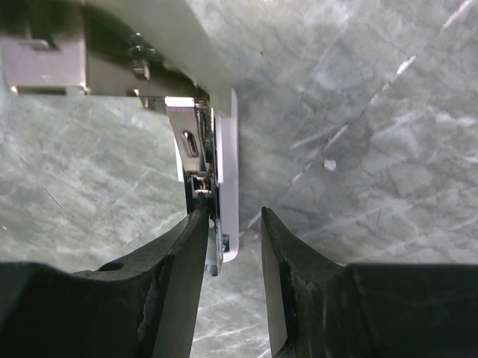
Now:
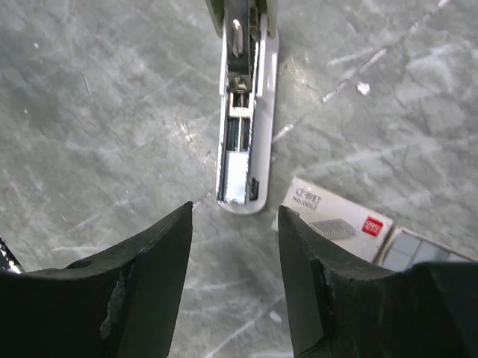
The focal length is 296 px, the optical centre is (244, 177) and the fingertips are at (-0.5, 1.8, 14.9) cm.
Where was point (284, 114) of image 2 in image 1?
[257, 198]
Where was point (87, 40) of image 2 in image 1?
[35, 157]
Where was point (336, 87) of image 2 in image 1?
[303, 168]
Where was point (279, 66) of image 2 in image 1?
[241, 156]
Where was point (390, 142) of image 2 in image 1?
[363, 208]
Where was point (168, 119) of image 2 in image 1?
[146, 217]
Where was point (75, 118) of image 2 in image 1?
[55, 227]
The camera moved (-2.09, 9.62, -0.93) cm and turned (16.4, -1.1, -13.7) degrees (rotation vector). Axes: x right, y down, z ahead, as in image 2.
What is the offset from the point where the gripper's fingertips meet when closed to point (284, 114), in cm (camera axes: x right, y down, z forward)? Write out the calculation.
Match in image 1: (257, 198)
Lens distortion: small
Without the rotation = (257, 198) rotated by (-16.4, 1.1, 13.7) degrees = (247, 290)
Disparity in y = 290 − 114 = 176 px
Pixels from centre = 290 − 177 = 113 px
Depth = (focal length × move down − pixels from centre × move ahead) / disparity = (296 × 9.62 − 113 × (-0.93)) / 176 = (2847.52 − (-105.09)) / 176 = 2952.61 / 176 = 16.8 cm
Right of the camera = (x − centre x) × depth / focal length = (284 − 244) × 16.8 / 296 = 2.3 cm
Down from the camera = (y − centre y) × depth / focal length = (114 − 177) × 16.8 / 296 = -3.6 cm
From the fingertips = (right, down, depth) − fingertips = (2.3, -3.6, 16.8) − (-0.5, 1.8, 14.9) = (2.8, -5.4, 1.9) cm
Between the fingers? no
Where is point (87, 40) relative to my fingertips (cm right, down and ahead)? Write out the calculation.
Match in image 1: (35, 157)
Lens distortion: small
Without the rotation = (35, 157) rotated by (-16.4, 1.1, 13.7) degrees = (44, 193)
Disparity in y = 193 − 40 = 153 px
Pixels from centre = 193 − 177 = 16 px
Depth = (focal length × move down − pixels from centre × move ahead) / disparity = (296 × 9.62 − 16 × (-0.93)) / 153 = (2847.52 − (-14.88)) / 153 = 2862.4 / 153 = 18.7 cm
Right of the camera ≈ -10.1 cm
Down from the camera ≈ -8.8 cm
From the fingertips = (right, down, depth) − fingertips = (-10.1, -8.8, 18.7) − (-0.5, 1.8, 14.9) = (-9.6, -10.6, 3.8) cm
Between the fingers? no
